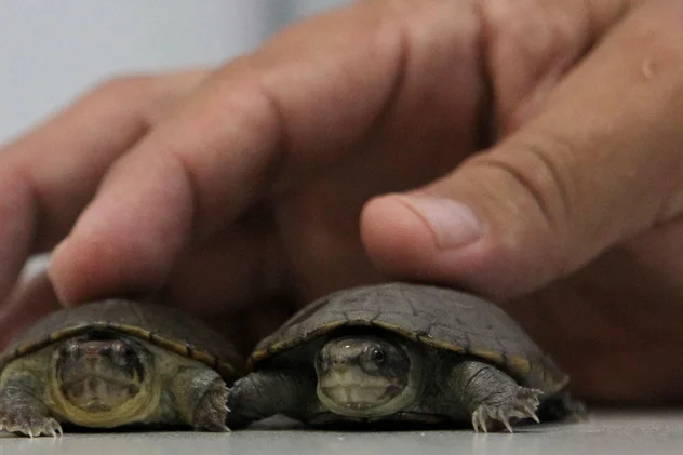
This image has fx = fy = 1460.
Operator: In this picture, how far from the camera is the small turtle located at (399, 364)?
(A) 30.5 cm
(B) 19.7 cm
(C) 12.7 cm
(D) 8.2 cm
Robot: A
